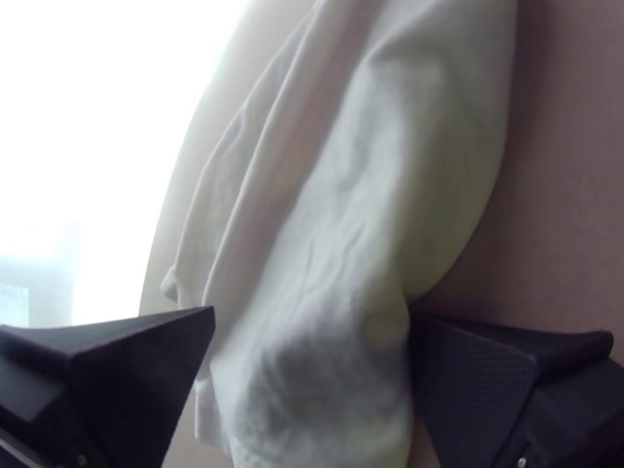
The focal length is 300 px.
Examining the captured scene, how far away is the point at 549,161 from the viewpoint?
0.08 metres

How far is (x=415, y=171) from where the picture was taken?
73 mm

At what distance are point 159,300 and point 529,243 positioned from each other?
336mm

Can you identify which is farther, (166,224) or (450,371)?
(166,224)

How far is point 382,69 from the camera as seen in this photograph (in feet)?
0.27

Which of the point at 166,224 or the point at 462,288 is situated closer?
the point at 462,288

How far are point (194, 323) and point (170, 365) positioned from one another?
1.7 cm

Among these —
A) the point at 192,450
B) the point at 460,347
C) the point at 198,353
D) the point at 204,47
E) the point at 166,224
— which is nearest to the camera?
the point at 460,347

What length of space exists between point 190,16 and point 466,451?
2.173ft

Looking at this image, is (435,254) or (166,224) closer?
(435,254)

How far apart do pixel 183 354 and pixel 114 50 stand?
55.8cm

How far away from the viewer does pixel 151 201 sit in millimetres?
509

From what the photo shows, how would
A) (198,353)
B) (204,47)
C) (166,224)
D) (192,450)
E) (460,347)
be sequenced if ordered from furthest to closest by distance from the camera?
1. (204,47)
2. (166,224)
3. (192,450)
4. (198,353)
5. (460,347)

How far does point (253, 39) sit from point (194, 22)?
312 mm

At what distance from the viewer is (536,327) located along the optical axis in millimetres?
73

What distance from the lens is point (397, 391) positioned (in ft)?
0.26

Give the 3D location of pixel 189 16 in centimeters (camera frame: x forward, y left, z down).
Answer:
(42.5, 23.0, -42.1)

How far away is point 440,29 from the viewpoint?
7.1 centimetres

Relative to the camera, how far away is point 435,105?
72 mm

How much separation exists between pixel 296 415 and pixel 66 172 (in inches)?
21.64

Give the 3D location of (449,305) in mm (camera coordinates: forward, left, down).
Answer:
(95, -48, 25)

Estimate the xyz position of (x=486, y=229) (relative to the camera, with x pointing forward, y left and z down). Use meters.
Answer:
(0.091, -0.061, -0.002)

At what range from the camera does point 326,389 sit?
0.08m
